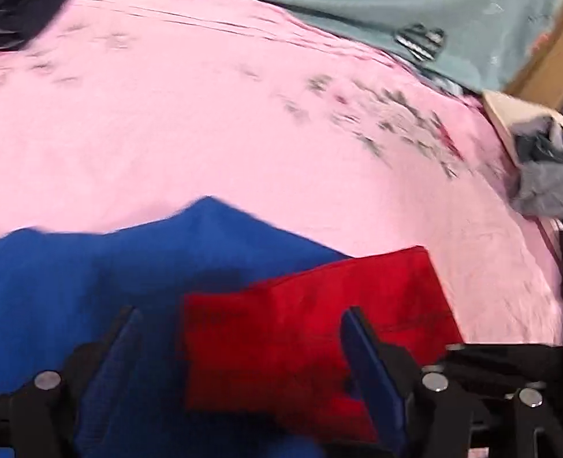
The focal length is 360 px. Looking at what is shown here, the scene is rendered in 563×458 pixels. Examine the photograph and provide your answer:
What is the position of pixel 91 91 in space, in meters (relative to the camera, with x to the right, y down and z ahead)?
(-0.185, -0.137, 0.298)

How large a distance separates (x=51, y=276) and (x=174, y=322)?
0.08 m

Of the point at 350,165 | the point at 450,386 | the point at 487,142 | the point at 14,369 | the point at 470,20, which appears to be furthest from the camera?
the point at 487,142

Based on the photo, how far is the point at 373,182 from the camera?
0.39 m

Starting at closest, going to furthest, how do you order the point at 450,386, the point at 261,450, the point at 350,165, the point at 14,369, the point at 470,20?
the point at 450,386
the point at 14,369
the point at 261,450
the point at 350,165
the point at 470,20

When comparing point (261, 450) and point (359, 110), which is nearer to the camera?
point (261, 450)

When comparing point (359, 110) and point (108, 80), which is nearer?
point (108, 80)

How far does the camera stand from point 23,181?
219mm

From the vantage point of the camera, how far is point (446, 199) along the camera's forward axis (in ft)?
1.47

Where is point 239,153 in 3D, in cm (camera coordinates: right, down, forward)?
(-3.8, -7.1, 32.9)

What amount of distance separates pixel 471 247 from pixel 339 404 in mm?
324

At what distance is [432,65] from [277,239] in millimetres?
664

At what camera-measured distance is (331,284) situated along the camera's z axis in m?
0.22

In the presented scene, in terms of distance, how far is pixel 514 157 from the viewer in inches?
27.28

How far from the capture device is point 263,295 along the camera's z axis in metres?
0.20

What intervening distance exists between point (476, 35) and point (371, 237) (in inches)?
27.00

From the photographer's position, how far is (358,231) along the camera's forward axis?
0.33m

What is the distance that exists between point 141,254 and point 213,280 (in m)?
0.05

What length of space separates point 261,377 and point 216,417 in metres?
0.04

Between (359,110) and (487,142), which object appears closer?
(359,110)

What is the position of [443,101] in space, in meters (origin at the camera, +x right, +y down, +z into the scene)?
(0.362, -0.273, 0.691)

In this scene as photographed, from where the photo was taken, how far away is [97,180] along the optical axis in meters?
0.25

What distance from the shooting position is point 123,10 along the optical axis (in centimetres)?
39.2
